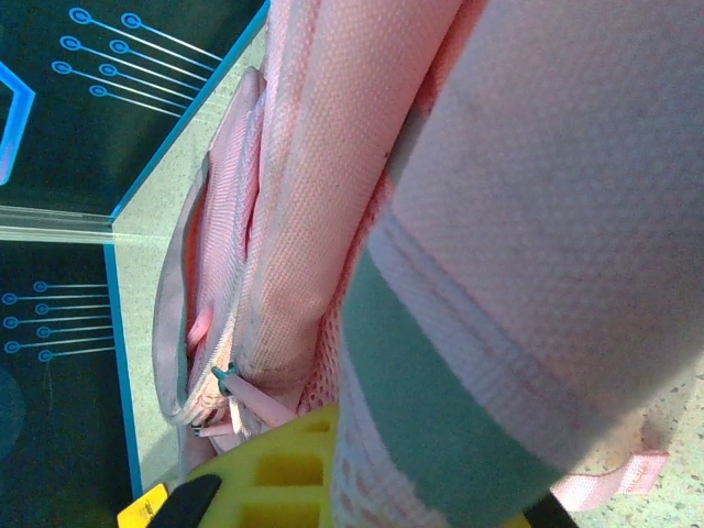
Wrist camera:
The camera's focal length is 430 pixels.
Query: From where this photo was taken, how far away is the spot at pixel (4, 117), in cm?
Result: 49.5
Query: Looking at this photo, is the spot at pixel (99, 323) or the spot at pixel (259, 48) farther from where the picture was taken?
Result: spot at pixel (99, 323)
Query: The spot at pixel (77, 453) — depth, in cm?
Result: 63.2
